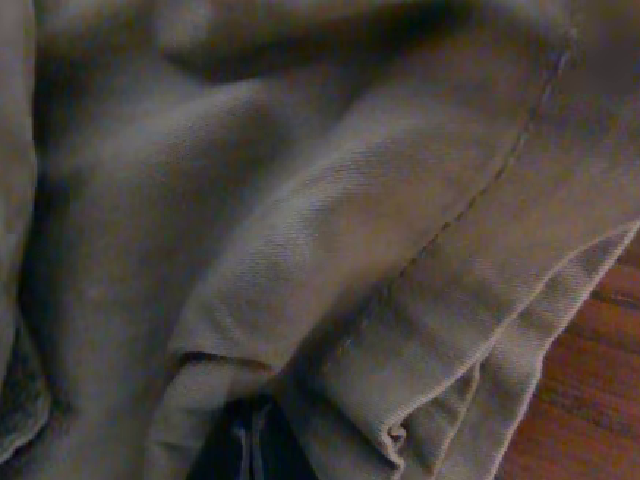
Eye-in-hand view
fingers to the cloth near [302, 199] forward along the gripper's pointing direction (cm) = 1.3
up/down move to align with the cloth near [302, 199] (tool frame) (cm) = up: 4.5
